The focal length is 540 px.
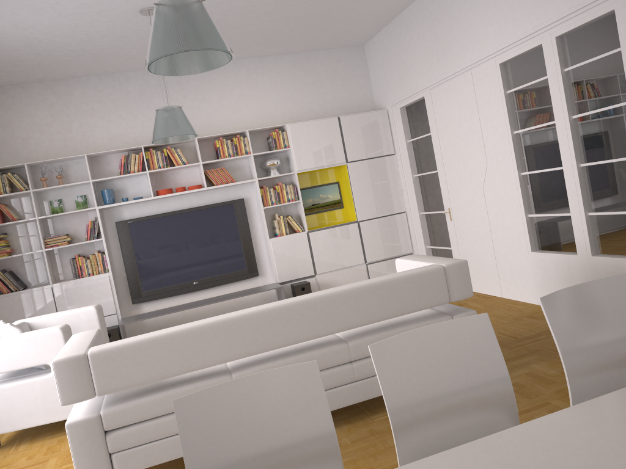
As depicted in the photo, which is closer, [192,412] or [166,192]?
[192,412]

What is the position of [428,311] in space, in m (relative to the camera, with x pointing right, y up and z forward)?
(0.81, -0.62, 3.81)

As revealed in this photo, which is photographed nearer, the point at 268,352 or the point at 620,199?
the point at 268,352

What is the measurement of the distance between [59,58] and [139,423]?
15.0ft

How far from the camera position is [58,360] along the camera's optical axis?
9.68 feet

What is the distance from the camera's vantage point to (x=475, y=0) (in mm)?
5324

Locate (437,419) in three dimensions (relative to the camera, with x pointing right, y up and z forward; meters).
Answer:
(0.43, -0.67, 1.85)

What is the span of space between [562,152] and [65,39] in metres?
4.90

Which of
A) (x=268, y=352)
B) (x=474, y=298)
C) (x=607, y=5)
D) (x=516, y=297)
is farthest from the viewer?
(x=474, y=298)

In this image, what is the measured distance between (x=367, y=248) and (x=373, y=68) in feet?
8.52

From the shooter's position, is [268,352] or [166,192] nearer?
[268,352]

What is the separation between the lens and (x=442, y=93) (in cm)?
622

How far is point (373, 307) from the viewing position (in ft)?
11.3

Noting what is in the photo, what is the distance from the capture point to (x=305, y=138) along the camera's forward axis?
729 cm

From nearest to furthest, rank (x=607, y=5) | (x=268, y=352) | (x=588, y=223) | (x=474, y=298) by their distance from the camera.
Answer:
(x=268, y=352) → (x=607, y=5) → (x=588, y=223) → (x=474, y=298)

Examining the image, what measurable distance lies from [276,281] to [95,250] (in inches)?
91.2

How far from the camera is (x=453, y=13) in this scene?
225 inches

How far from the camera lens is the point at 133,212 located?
22.8 feet

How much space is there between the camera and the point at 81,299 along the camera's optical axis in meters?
6.51

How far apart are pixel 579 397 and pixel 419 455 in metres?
0.66

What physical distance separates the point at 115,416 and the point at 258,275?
4336mm

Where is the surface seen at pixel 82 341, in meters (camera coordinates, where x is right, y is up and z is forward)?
(-1.42, -0.73, 3.34)

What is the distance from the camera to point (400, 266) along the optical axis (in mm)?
4280
